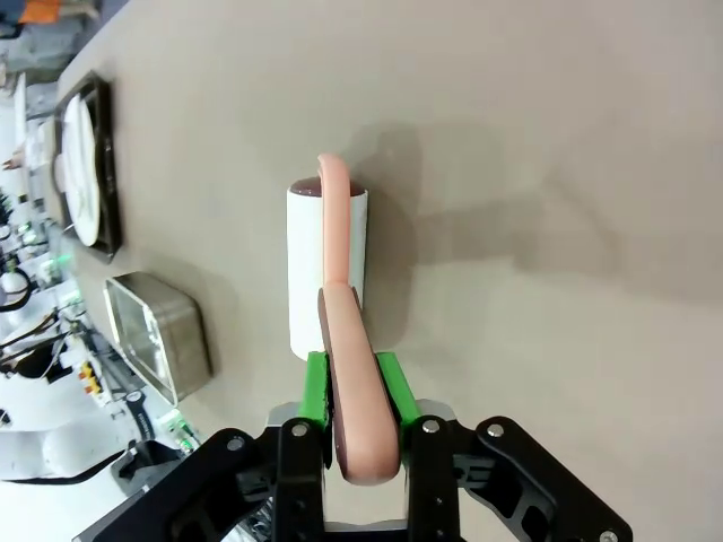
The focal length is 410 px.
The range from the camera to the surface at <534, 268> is 18.9 cm.
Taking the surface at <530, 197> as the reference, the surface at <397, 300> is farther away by 6.8 cm.
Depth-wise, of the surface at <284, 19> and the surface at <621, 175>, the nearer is the surface at <621, 175>.
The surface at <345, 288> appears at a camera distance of 18.1 cm.
